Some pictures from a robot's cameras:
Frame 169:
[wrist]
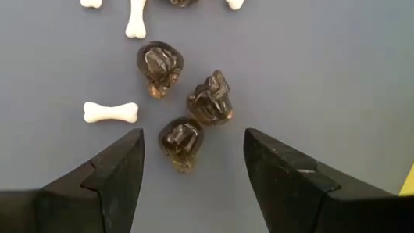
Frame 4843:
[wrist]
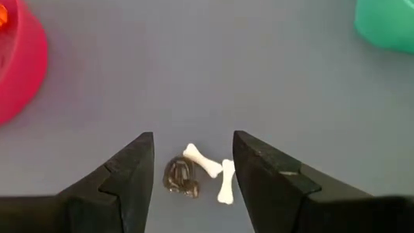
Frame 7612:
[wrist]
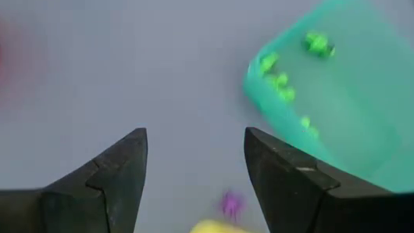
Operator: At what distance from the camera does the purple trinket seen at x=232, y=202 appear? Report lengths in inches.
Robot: 10.2 inches.
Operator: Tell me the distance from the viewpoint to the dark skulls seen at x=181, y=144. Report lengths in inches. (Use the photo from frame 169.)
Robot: 4.3 inches.
